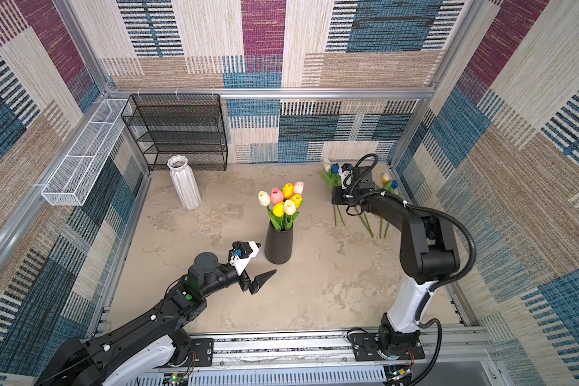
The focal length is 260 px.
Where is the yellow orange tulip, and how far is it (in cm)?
(288, 188), 72.2 cm
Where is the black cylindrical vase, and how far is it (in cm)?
(281, 241), 88.6 cm
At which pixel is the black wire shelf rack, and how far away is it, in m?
(200, 139), 1.173 m
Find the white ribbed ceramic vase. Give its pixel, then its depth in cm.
(193, 199), 104.3 cm
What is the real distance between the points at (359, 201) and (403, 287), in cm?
25.1
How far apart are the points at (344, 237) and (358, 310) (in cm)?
26.4
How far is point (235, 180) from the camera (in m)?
1.182
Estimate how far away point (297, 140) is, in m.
1.193
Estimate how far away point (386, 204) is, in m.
0.656
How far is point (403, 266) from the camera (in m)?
0.565
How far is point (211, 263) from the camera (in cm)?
60.4
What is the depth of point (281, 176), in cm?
119.7
